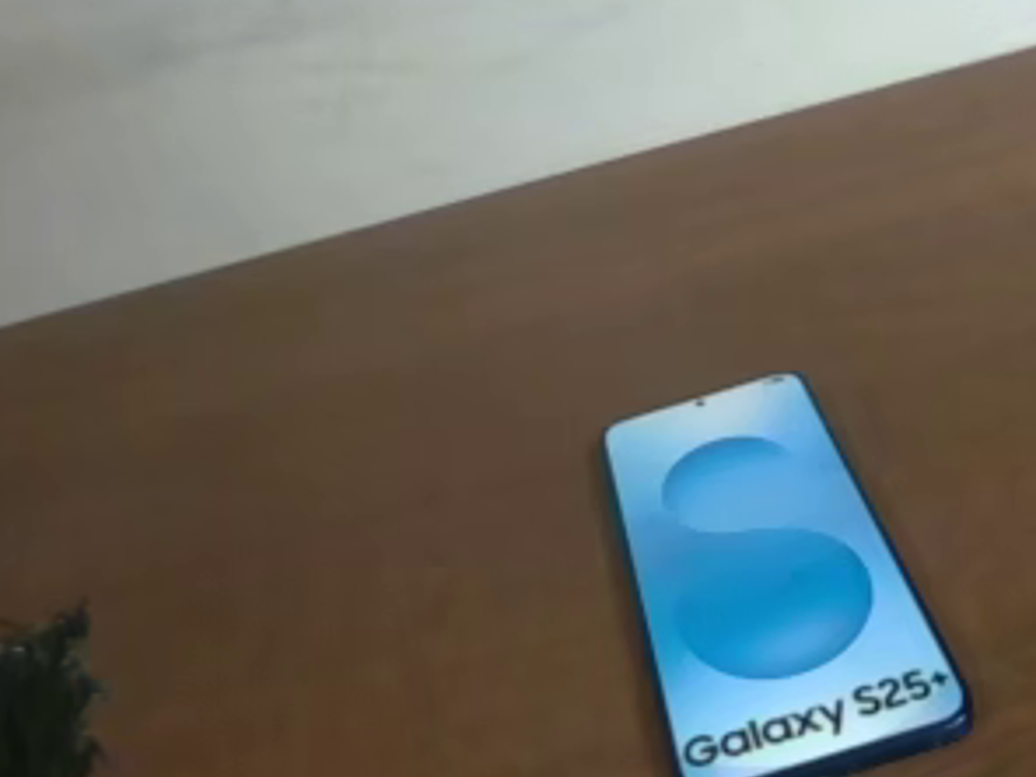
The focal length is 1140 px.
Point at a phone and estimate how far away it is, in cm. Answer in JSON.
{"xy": [806, 670], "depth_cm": 29.7}
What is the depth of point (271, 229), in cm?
62.9
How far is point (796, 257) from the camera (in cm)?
49.5
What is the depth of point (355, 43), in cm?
58.5
